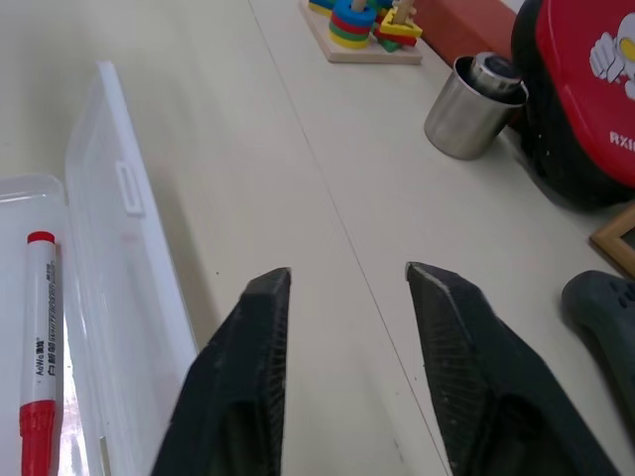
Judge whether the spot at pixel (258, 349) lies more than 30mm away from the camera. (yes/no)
yes

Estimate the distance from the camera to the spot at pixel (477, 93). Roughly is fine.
Along the camera's viewing axis, the spot at pixel (477, 93) is 346mm out.

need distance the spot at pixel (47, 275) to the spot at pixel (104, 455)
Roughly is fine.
The distance of the spot at pixel (47, 275) from the spot at pixel (104, 455) is about 101mm.

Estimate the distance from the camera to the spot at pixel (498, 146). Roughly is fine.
From where the picture was taken, the spot at pixel (498, 146) is about 430mm away.

